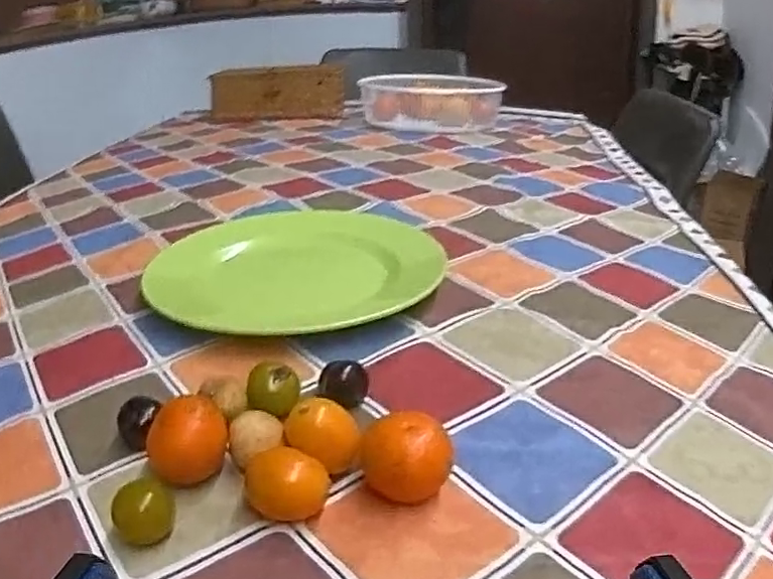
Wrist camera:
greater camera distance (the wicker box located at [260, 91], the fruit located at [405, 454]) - The wicker box.
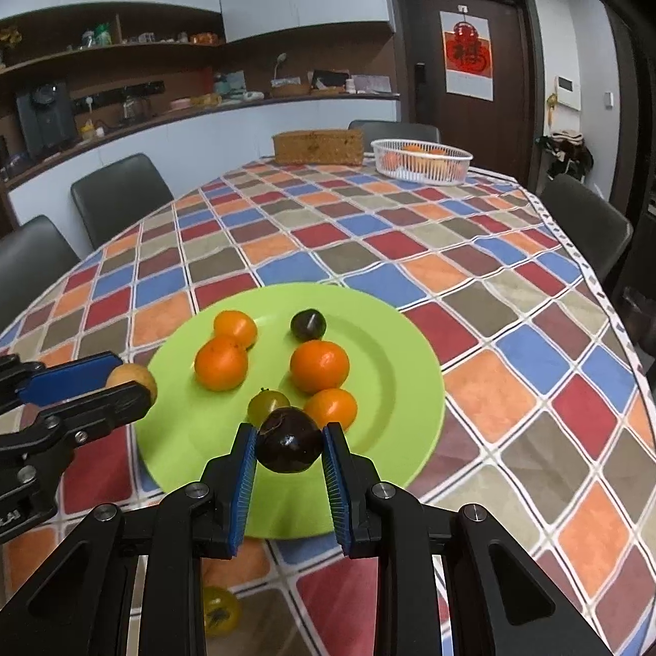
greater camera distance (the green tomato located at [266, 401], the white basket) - The white basket.
